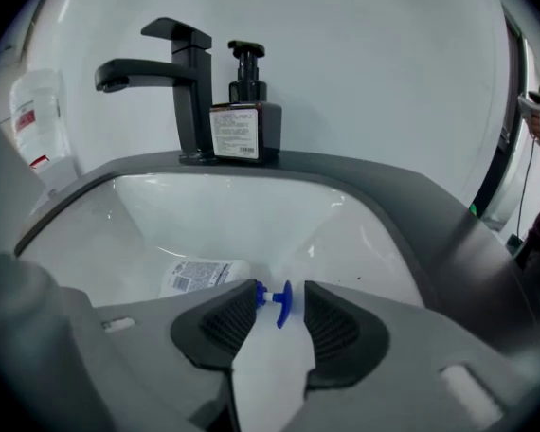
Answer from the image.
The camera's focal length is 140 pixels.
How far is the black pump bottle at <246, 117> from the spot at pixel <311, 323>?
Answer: ~7.5 in
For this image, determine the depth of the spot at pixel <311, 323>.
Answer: ~3.6 in
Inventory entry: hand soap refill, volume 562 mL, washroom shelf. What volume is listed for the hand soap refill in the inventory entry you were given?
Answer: 562 mL
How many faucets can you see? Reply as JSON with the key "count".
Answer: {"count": 1}
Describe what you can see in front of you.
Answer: A white sink basin with a dark rim is in front of the gripper, with a black faucet and a dark pump bottle standing behind it. A white container with a printed label lies in the basin, and a small blue object is visible between the gripper's fingertips. Another white container with a red label stands at the left.
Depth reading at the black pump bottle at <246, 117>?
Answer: ~4.9 in
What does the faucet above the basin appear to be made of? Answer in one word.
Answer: Metal
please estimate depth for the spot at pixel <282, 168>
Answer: ~6.0 in
